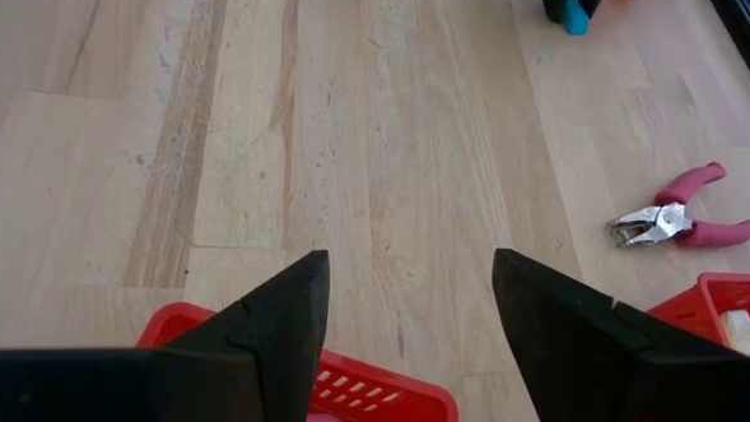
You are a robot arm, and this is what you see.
distance from fingertips to the pink handle @ (702, 175) (mm)? A rough figure will do.

318 millimeters

lateral delta fingertips to the pink-handled pliers
I need it in mm. A rough figure will do.

187 millimeters to the right

How far ahead, along the approach direction, is the red basket @ (362, 392) from the gripper fingers (mm)? A rough figure will do.

27 millimeters

How far sideways must you move the gripper to be aligned with the red basket @ (362, 392) (mm)? A rough figure will do.

14 millimeters to the left

As seen by the hand camera, should the hand move up or down to line up on the red basket @ (362, 392)?

down

